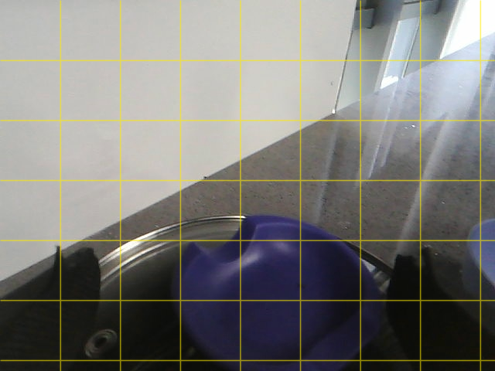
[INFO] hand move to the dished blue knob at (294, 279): Right: 0.6 inches, down: 0.1 inches, forward: 0.1 inches
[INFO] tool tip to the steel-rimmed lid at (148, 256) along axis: 2.6 inches
